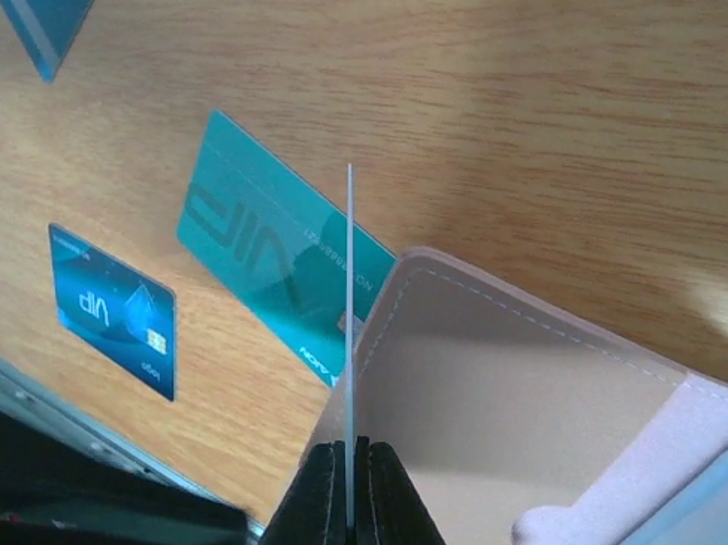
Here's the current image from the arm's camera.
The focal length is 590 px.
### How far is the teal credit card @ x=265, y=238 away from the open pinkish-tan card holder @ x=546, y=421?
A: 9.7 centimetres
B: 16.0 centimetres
A

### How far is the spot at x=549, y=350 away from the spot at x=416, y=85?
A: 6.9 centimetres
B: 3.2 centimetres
A

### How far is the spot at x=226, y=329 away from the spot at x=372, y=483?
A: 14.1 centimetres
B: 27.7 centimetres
A

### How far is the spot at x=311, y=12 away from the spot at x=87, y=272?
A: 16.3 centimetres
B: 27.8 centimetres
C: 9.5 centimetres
A

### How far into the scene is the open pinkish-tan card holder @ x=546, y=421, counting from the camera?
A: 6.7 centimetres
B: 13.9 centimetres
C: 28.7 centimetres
B

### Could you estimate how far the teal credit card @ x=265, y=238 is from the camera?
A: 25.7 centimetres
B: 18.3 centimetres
B

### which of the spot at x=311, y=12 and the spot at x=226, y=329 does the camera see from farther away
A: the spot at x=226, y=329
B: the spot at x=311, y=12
A

